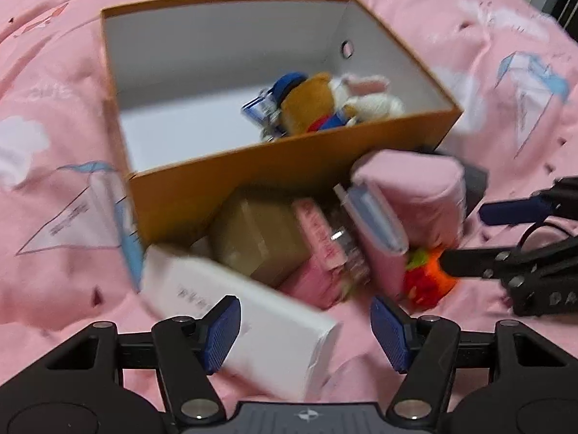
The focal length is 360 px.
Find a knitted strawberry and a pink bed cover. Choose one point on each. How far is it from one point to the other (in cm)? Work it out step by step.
Knitted strawberry: at (427, 281), depth: about 28.3 cm
Pink bed cover: at (15, 232), depth: about 19.0 cm
Offset in the image plane: about 30.4 cm
Depth offset = 28.3 - 19.0 = 9.3 cm
Straight-line distance = sqrt(offset in the image plane^2 + depth offset^2) = sqrt(30.4^2 + 9.3^2) = 31.8 cm
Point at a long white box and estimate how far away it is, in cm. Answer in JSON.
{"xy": [252, 320], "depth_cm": 20.8}
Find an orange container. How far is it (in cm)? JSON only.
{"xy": [285, 164], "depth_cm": 26.2}
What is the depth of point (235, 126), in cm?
38.7
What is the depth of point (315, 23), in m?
0.417
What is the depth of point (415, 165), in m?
0.271
